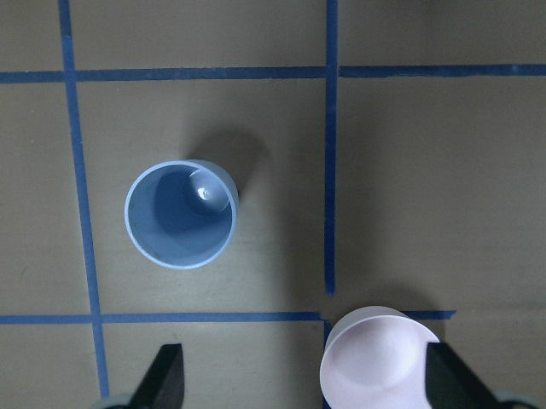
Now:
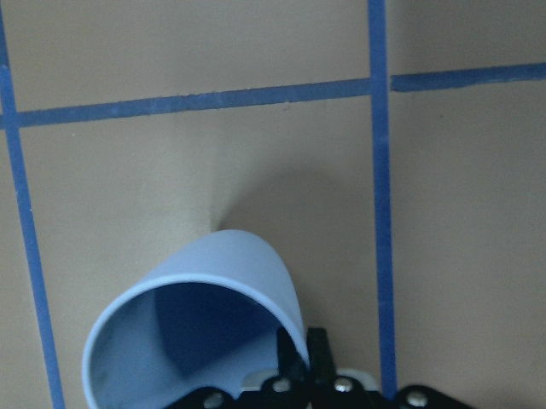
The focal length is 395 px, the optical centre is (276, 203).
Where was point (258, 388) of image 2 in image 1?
on the gripper
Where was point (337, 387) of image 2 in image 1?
on the gripper
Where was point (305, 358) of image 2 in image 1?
on the gripper
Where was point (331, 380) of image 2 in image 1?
on the gripper
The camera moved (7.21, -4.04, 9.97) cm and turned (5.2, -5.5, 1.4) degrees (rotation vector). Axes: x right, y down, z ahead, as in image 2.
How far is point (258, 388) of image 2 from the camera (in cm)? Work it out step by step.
Same point in image 1: it moves with the camera, so can't triangulate
Depth by eye: about 11.8 cm
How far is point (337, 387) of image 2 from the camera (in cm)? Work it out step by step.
Same point in image 1: it moves with the camera, so can't triangulate
Depth by eye: about 11.1 cm
